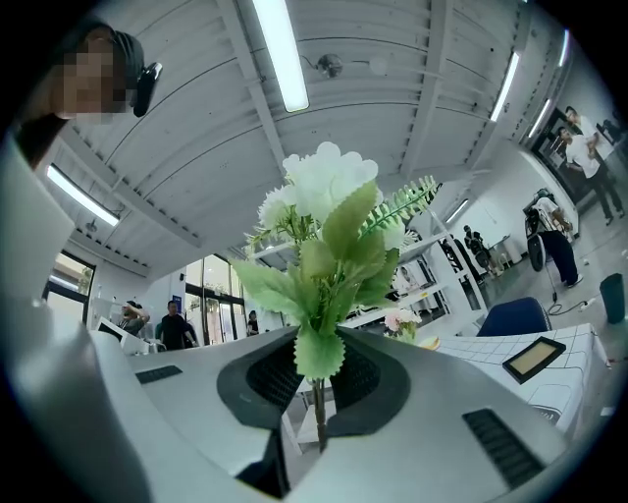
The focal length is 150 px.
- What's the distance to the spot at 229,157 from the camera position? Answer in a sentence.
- In camera coordinates, the spot at 229,157 has a depth of 137.0 cm.
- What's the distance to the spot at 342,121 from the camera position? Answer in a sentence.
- In camera coordinates, the spot at 342,121 has a depth of 137.4 cm.
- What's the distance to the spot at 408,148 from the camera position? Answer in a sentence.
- In camera coordinates, the spot at 408,148 has a depth of 179.3 cm.
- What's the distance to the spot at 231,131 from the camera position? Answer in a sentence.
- In camera coordinates, the spot at 231,131 has a depth of 113.0 cm.
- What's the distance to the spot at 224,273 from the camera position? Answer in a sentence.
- In camera coordinates, the spot at 224,273 has a depth of 573.0 cm.
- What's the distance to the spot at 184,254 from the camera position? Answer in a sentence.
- In camera coordinates, the spot at 184,254 has a depth of 224.7 cm.
